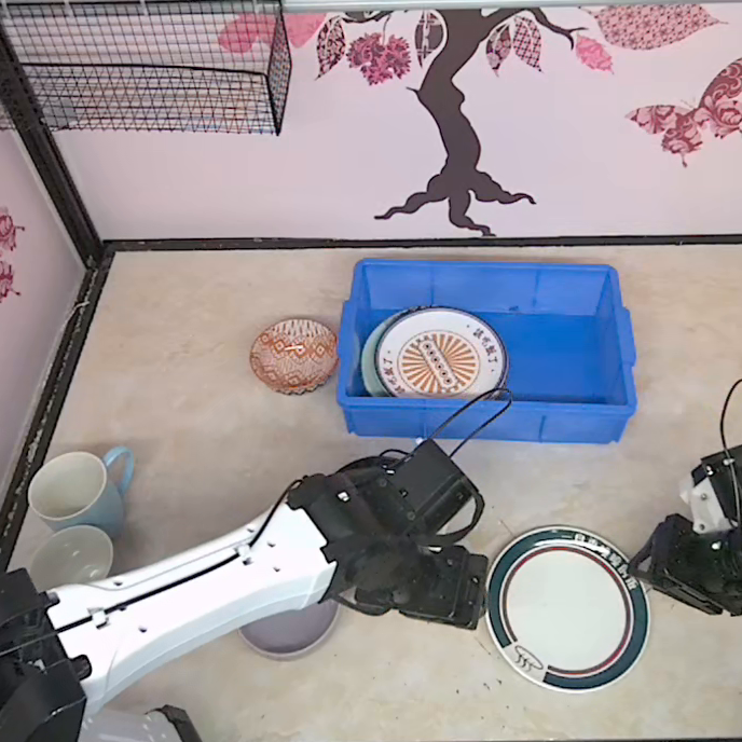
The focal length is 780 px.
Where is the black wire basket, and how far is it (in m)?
(18, 67), 0.993 m
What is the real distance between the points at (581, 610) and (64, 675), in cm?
59.6
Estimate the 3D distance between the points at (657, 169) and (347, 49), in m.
0.50
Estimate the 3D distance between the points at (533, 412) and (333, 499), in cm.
41.8
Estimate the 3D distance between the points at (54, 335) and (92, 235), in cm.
16.9
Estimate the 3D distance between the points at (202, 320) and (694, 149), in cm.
77.0
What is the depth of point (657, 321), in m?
1.13
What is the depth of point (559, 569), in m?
0.90
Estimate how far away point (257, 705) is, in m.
0.82
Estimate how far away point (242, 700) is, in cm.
82.0
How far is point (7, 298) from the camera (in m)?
1.04
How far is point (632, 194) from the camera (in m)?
1.23
